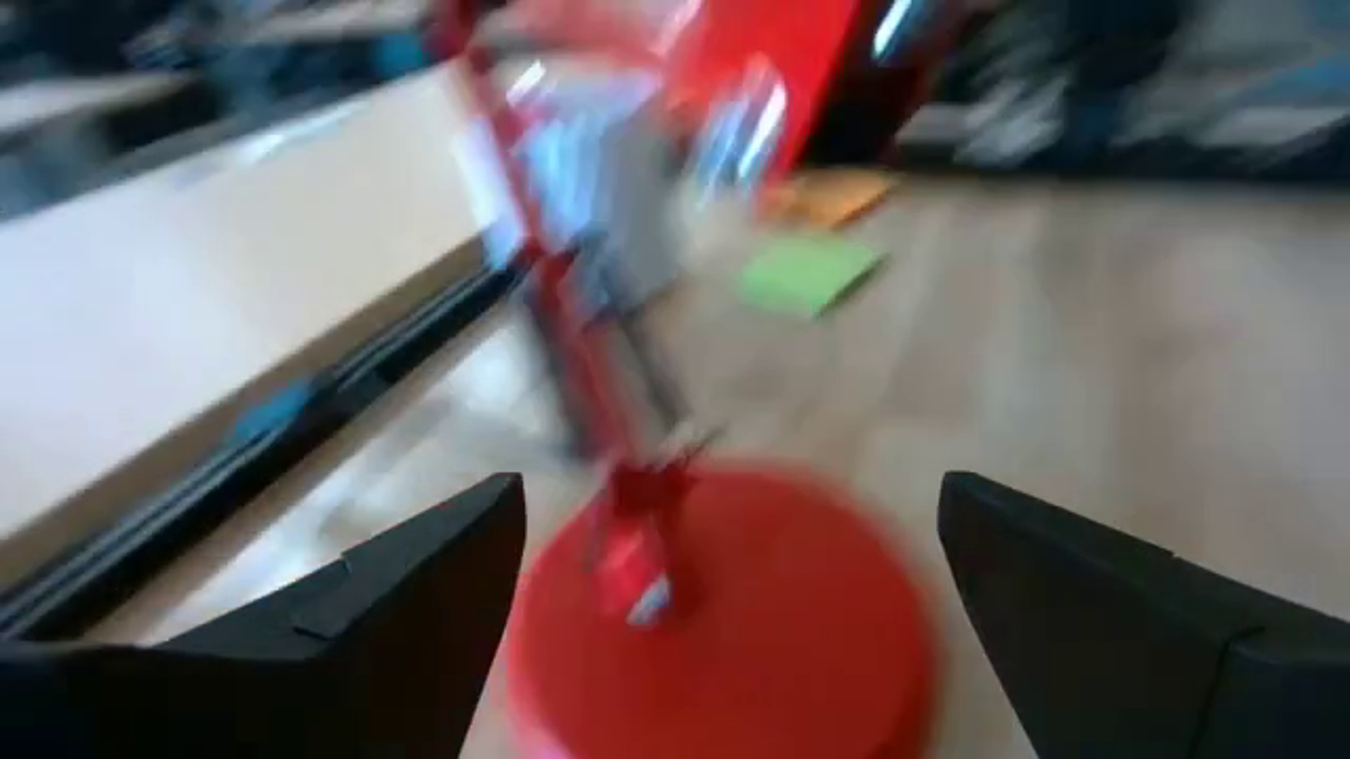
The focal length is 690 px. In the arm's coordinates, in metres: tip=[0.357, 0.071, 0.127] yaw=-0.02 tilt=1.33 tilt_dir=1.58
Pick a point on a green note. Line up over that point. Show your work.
Green note: at (813, 277)
Where the gripper would land: below the image
Error right in the image ~ 0.061 m
Error up in the image ~ 0.331 m
Image right, in the arm's axes = (cos(yaw), sin(yaw)) = (cos(-0.02), sin(-0.02)) = (1.000, -0.020)
Image up, in the arm's axes = (-sin(yaw), cos(yaw)) = (0.020, 1.000)
Move = error right * image right + error up * image up = 0.061 * (1.000, -0.020) + 0.331 * (0.020, 1.000) = (0.068, 0.330) m
New position = tip + move = (0.357, 0.071) + (0.068, 0.330) = (0.425, 0.401) m
Length of the move = sqrt(0.068**2 + 0.330**2) = 0.337 m
Lined up to begin with (within 0.02 m)? 0.337 >= 0.02, so no
